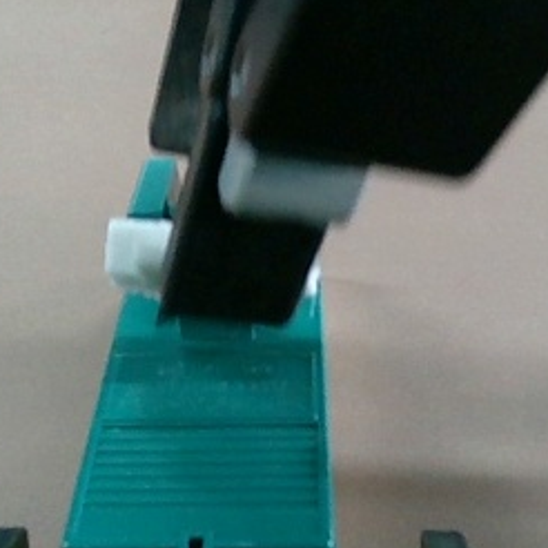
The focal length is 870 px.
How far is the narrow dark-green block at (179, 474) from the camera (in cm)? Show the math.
Actual span: about 4.1 cm
Edge pixels: (80, 478), (327, 469)
Apparent span = sqrt((327 - 80)^2 + (478 - 469)^2) = 247 px
Distance from the camera = focal length * actual span / apparent span = 870 * 4.1 / 247 = 14.4 cm
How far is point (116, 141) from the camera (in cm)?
32.0
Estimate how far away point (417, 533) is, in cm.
17.1
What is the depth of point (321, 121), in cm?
10.2
